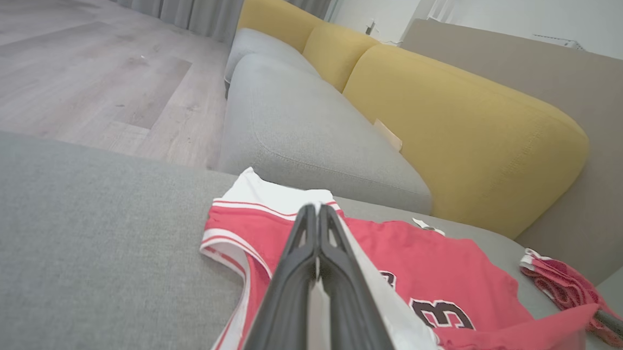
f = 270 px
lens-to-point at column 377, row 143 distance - 848 mm
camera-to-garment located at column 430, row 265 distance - 330 mm
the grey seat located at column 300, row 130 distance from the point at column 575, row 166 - 749 mm
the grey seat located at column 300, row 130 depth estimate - 656 mm
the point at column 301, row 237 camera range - 88 mm
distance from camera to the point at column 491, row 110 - 725 mm
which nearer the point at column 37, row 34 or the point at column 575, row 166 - The point at column 575, row 166
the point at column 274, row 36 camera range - 2535 mm
